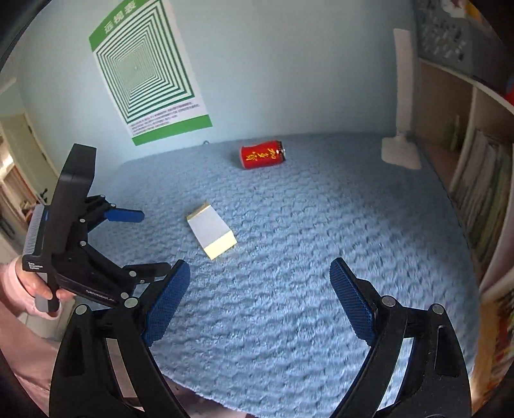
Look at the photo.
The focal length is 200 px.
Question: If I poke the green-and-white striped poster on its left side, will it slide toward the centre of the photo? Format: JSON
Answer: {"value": "yes"}

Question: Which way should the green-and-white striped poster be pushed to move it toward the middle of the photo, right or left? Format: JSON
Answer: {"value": "right"}

